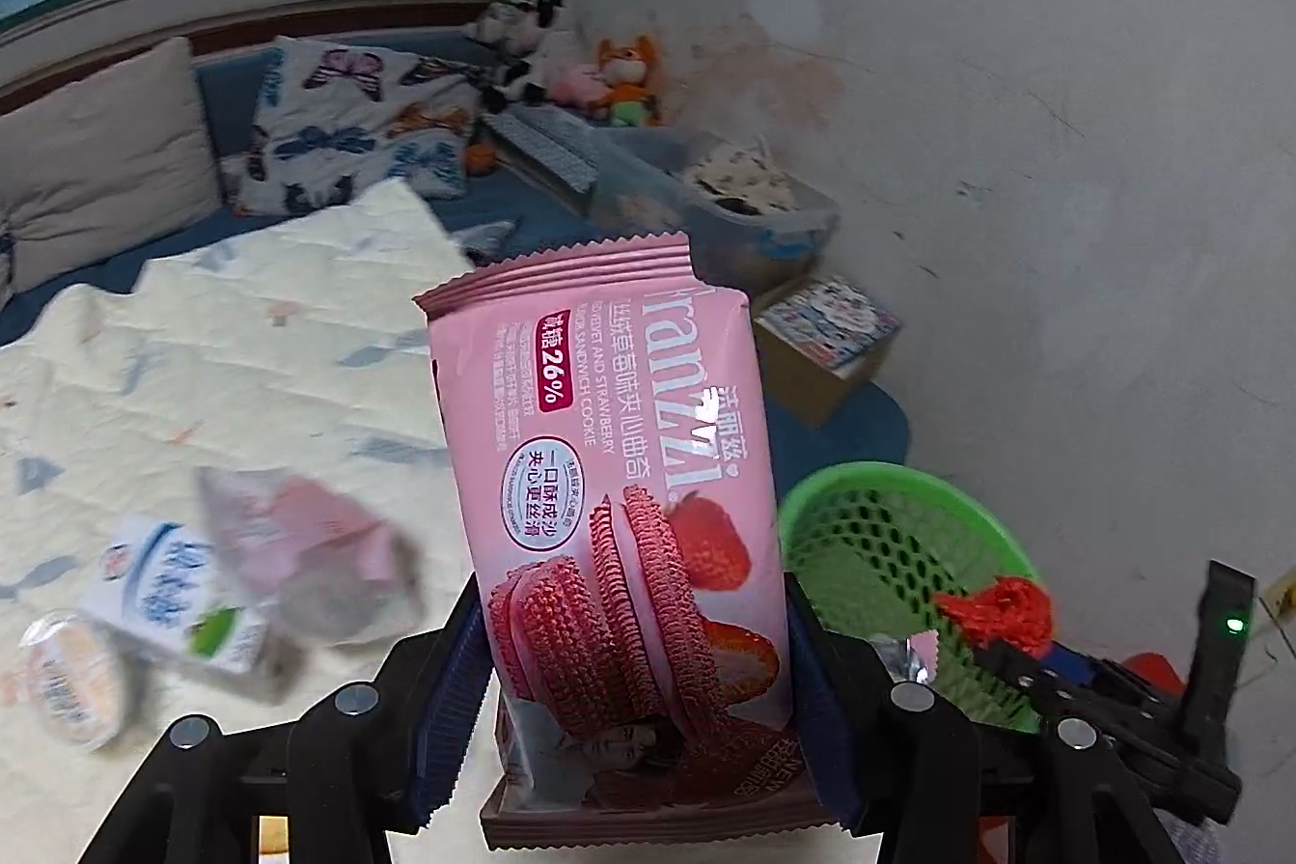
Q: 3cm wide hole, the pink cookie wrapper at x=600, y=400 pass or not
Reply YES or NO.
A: NO
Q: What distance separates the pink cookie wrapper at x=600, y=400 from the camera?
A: Somewhere near 10cm.
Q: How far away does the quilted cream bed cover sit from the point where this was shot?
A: Roughly 39cm from the viewpoint.
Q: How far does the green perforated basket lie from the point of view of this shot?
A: It's 52cm away.
